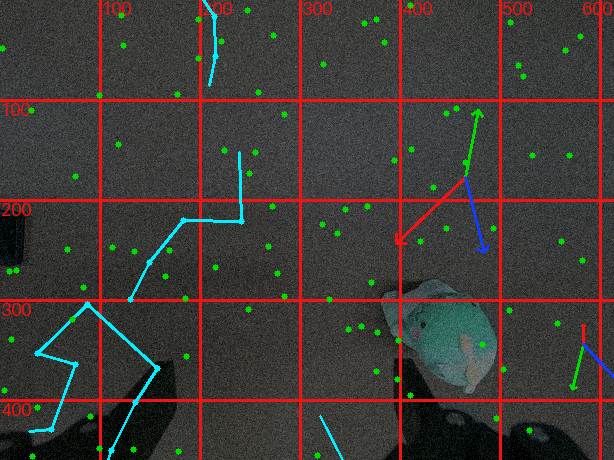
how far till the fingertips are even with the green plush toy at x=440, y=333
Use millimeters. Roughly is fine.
roughly 259 mm
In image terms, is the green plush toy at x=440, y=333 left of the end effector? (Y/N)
N
